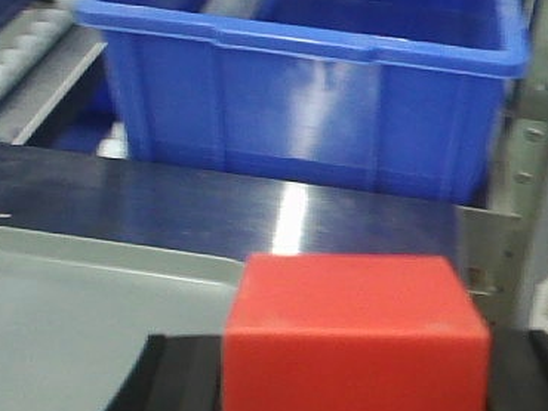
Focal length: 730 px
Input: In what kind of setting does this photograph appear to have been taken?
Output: It appears to have been taken in an industrial or workshop setting.
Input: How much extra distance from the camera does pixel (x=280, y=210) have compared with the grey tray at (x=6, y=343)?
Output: 14.5 centimeters.
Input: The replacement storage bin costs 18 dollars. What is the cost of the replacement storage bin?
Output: The replacement storage bin costs 18 dollars.
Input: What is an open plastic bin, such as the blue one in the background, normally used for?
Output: Storing or carrying items
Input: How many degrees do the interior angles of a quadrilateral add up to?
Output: The interior angles of a quadrilateral add up to 360 degrees.
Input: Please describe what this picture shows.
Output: The picture shows a bright red block in the foreground beside a pale grey surface, with a blue plastic bin and metal framework behind it.
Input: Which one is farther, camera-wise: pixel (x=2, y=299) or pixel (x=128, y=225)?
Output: Pixel (x=128, y=225).
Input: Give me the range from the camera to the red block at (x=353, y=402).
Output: 9.1 centimeters.
